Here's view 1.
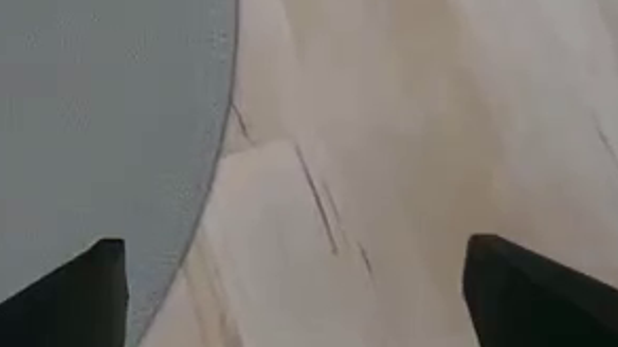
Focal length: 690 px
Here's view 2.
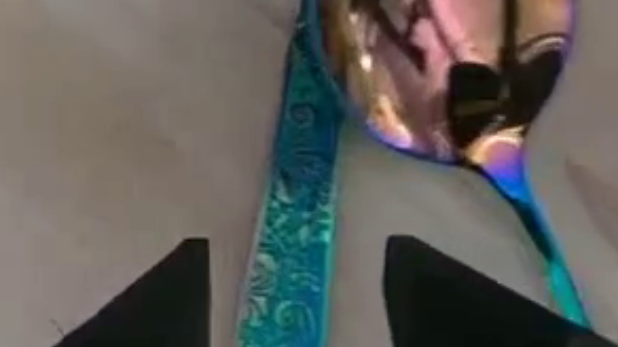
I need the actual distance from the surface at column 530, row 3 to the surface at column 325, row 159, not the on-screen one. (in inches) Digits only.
1.8
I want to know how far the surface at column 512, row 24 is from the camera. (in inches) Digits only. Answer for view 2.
4.8
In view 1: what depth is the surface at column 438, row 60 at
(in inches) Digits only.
7.8
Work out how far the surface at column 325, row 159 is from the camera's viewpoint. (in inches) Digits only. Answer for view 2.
5.5
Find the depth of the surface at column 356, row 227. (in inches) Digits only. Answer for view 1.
7.9
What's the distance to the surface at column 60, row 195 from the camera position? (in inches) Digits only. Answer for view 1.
8.3
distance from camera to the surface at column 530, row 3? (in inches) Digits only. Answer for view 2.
4.8
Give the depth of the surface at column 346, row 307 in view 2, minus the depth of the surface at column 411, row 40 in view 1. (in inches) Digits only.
-1.9
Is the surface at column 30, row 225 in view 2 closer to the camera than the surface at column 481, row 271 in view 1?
no
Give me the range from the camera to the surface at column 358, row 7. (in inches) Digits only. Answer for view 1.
7.9
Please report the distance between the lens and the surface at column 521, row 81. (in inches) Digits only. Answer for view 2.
5.0
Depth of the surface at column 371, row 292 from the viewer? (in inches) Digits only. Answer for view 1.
7.9
